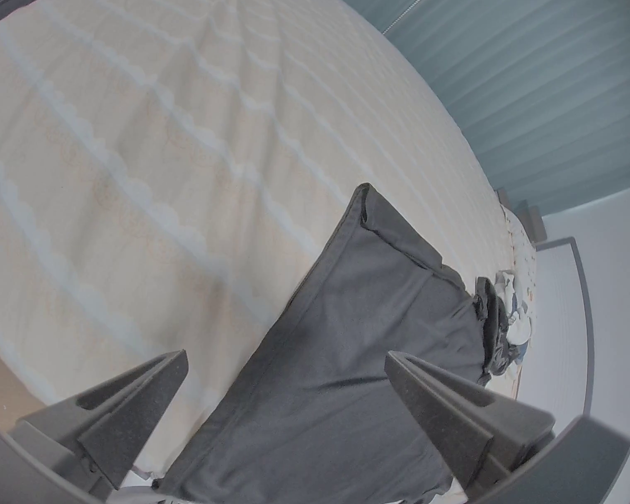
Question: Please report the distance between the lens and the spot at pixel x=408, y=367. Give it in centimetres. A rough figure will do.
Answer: 8 centimetres

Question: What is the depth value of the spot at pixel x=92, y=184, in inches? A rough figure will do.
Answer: 4 inches

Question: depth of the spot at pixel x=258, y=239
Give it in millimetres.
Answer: 165 millimetres

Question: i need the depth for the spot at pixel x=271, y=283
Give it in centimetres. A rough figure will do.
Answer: 16 centimetres

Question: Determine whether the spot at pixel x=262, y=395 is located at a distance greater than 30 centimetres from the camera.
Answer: no

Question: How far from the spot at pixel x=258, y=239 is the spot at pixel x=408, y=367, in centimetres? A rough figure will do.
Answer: 13 centimetres

